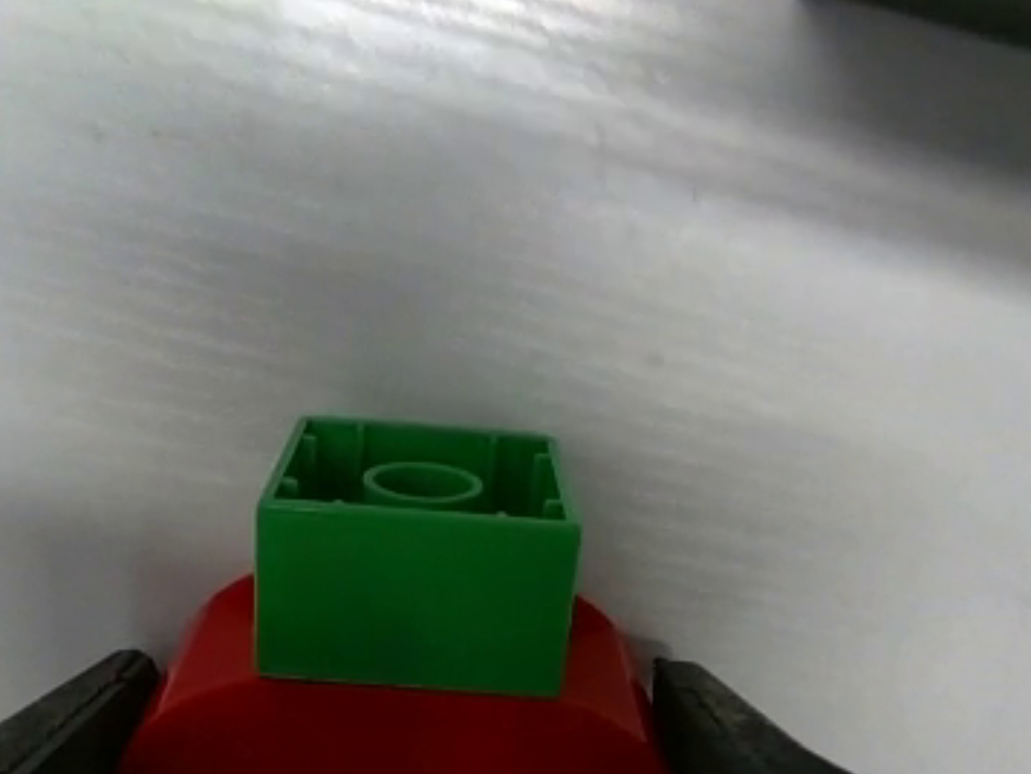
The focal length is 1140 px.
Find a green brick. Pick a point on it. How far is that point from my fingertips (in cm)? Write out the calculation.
Where the fingertips would meet: pixel (405, 684), depth ≈ 14.9 cm
Green brick: pixel (414, 544), depth ≈ 11.0 cm
Ahead = object depth - fingertip depth = 11.0 - 14.9 = -3.9 cm
Right of the fingertips ≈ 0.2 cm
Down from the fingertips ≈ -1.8 cm
Total distance = √(ahead² + right² + down²) = √((-3.9)² + 0.2² + (-1.8)²) = 4.3 cm
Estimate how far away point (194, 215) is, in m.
0.131
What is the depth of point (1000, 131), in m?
0.128
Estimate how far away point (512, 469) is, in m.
0.135
